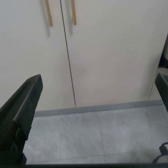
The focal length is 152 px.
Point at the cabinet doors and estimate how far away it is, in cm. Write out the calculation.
Position in the image: (117, 46)
Edge pixels: (69, 53), (161, 53)
Span in pixels = 161 − 69 = 92 px
True span ≈ 41.0 cm
Depth = focal length × true span / span in pixels = 152 × 41.0 / 92 = 67.7 cm
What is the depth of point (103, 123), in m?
0.906
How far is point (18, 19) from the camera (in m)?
0.522
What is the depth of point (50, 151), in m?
0.783
